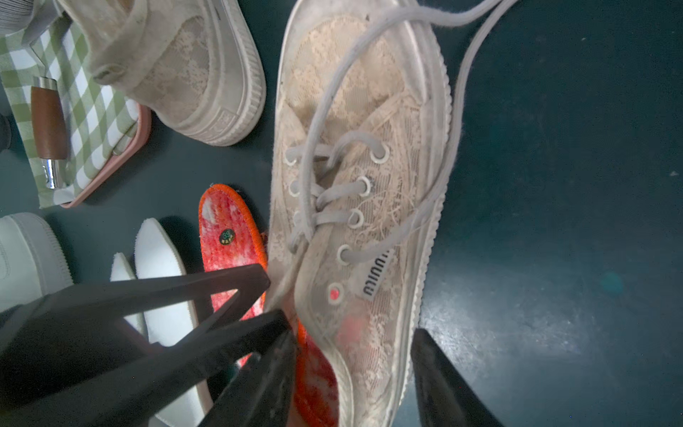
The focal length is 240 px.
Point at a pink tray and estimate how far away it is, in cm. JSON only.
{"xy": [115, 162], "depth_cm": 26.9}
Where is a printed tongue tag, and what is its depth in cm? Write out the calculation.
Position in the image: (368, 274)
Edges: (359, 264), (384, 276)
Span in the image = sqrt((384 - 359)^2 + (276 - 264)^2) = 28 px
Physical span ≈ 1.2 cm
Distance = focal length * physical span / span in the image = 240 * 1.2 / 28 = 10.3 cm
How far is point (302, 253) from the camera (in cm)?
11.1
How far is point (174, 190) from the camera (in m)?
0.251
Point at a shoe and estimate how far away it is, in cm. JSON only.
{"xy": [174, 52], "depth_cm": 14.0}
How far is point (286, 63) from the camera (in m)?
0.124
